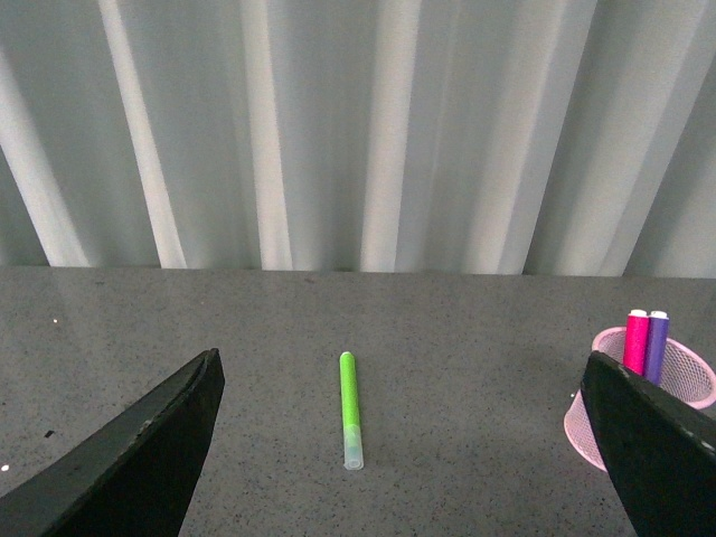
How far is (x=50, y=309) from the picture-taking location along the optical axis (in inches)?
22.25

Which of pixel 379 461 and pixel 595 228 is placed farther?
pixel 595 228

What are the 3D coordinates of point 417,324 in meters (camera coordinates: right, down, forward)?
(0.075, 0.063, 0.561)

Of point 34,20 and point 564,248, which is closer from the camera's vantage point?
point 34,20

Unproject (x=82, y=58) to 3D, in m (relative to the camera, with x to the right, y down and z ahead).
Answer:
(-0.334, -0.262, 0.536)

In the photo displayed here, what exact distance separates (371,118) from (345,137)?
0.182 ft

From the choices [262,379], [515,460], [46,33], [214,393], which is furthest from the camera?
[46,33]

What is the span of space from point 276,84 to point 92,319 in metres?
0.364

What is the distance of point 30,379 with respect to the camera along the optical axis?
0.461m

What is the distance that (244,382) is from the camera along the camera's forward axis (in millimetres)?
467

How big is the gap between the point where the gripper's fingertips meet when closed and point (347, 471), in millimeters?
317

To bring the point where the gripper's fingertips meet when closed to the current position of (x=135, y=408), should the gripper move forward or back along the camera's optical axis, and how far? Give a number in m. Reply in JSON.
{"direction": "back", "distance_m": 0.025}

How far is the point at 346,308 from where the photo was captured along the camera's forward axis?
23.14 inches

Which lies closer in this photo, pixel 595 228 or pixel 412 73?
pixel 412 73

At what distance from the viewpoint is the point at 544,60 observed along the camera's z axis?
49.9 centimetres

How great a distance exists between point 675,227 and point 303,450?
0.635 meters

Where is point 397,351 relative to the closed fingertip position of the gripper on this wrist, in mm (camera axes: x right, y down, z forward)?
(37, 67, 414)

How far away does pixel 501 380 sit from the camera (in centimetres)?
48.1

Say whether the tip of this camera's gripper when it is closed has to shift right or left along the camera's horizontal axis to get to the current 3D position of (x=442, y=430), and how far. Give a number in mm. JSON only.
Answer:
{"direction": "right", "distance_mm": 72}

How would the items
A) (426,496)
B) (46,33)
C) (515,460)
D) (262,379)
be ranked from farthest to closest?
(46,33)
(262,379)
(515,460)
(426,496)

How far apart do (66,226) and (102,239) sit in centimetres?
5.2

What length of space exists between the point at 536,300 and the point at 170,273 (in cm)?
52.4

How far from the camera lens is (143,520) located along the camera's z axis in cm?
7.1

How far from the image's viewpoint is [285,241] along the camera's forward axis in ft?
2.081

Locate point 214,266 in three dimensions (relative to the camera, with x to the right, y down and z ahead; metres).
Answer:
(-0.220, -0.013, 0.685)

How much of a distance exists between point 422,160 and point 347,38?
171mm

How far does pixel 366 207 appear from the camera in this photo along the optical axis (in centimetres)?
61.6
